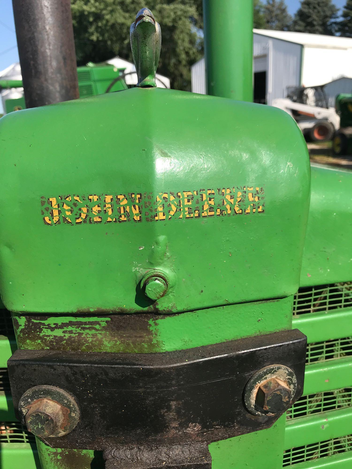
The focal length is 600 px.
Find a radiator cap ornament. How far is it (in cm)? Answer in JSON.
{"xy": [145, 47], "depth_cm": 48.8}
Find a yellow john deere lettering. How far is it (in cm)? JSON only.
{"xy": [153, 206], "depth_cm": 44.7}
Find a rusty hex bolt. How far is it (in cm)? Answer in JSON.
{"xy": [44, 417], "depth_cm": 46.9}
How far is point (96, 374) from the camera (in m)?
0.470
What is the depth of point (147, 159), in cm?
44.4
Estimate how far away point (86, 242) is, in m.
0.456
